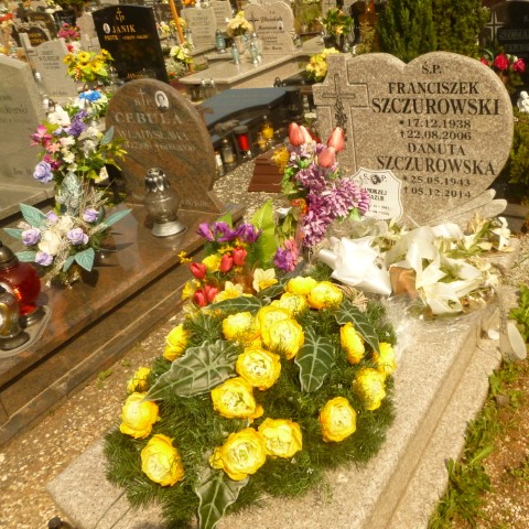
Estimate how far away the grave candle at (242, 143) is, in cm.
395.0
